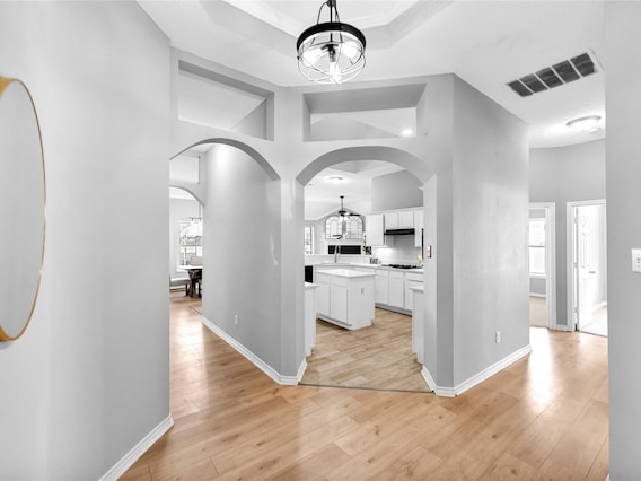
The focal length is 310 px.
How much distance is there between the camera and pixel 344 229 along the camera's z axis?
11117mm

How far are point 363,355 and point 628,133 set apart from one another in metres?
3.15

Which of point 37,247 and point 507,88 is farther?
point 507,88

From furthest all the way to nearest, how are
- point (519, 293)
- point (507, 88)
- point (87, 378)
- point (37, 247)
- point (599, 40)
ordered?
1. point (519, 293)
2. point (507, 88)
3. point (599, 40)
4. point (87, 378)
5. point (37, 247)

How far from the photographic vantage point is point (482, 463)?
198cm

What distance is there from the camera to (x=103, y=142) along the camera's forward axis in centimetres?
174

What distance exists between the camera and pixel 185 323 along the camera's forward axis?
17.8ft

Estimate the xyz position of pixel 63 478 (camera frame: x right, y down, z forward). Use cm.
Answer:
(-122, 112, 144)

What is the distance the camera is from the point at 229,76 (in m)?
2.78

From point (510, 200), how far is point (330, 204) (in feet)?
27.8

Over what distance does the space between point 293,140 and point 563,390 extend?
11.7 ft

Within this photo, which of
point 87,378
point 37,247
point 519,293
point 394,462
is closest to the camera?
point 37,247

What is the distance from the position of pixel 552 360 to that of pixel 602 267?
13.0 feet

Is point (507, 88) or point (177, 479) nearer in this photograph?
point (177, 479)

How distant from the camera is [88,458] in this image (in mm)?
1609

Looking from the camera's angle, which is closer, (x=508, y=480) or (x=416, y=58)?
(x=508, y=480)

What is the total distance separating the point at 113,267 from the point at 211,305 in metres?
3.43

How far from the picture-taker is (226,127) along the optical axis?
431cm

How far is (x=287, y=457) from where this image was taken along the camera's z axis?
2.03 meters

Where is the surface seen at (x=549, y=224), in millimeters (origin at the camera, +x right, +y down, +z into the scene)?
(3711, -267, 5003)

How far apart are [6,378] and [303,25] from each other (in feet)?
9.13

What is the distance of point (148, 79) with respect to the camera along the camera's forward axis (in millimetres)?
2117

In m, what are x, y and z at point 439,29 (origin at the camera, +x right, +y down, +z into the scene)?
(0.87, -1.55, 2.26)
